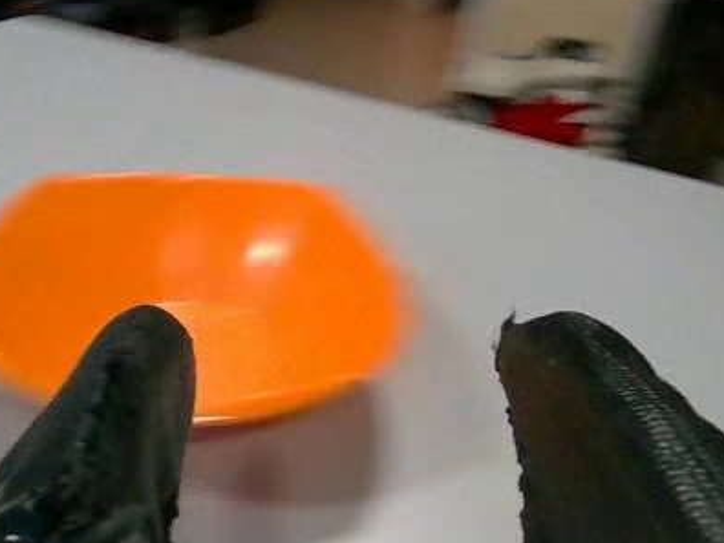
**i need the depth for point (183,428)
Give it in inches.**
3.4 in

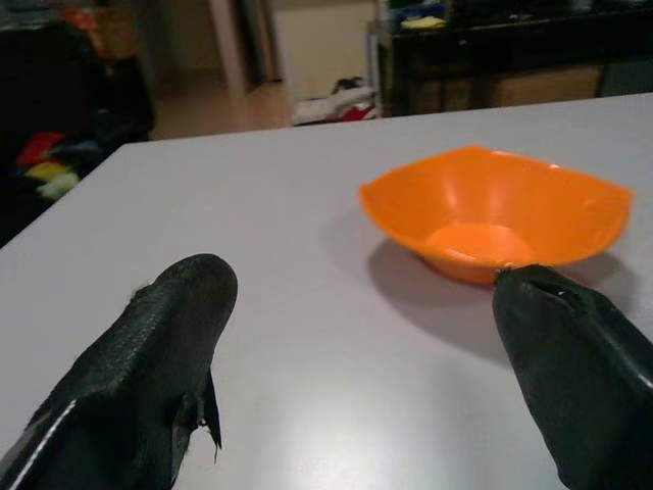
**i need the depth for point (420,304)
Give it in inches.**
11.8 in

